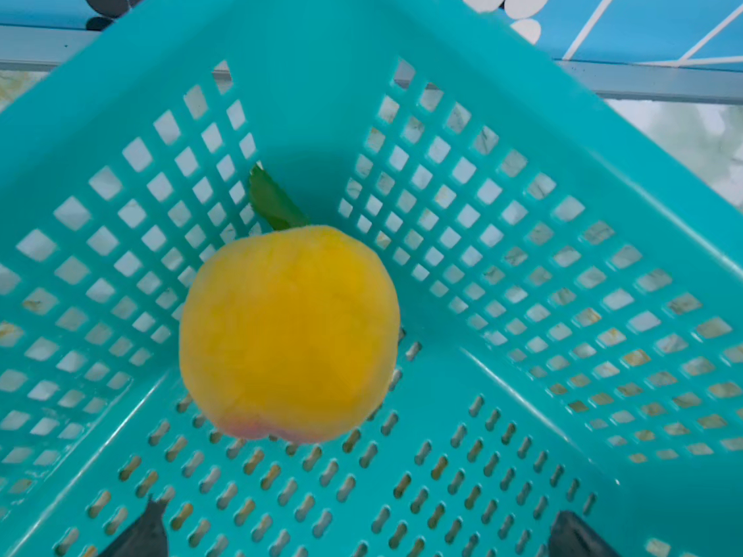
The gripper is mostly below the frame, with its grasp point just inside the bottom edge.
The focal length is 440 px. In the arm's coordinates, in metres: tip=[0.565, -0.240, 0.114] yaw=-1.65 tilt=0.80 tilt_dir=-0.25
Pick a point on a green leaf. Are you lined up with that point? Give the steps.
Green leaf: at (274, 203)
Spot straight below the gripper: (310, 490)
Offset right in the image ≈ -0.020 m
Offset up in the image ≈ 0.106 m
Image right, in the arm's axes = (cos(yaw), sin(yaw)) = (cos(-1.65), sin(-1.65)) = (-0.079, -0.997)
Image up, in the arm's axes = (-sin(yaw), cos(yaw)) = (0.997, -0.079)
Move = offset right × image right + offset up × image up = -0.020 × (-0.079, -0.997) + 0.106 × (0.997, -0.079) = (0.107, 0.012) m
Target = tip + move = (0.565, -0.240) + (0.107, 0.012) = (0.672, -0.228) m
Distance to move = √(0.107² + 0.012²) = 0.108 m
Lined up (within 0.02 m)? 0.108 ≥ 0.02, so no
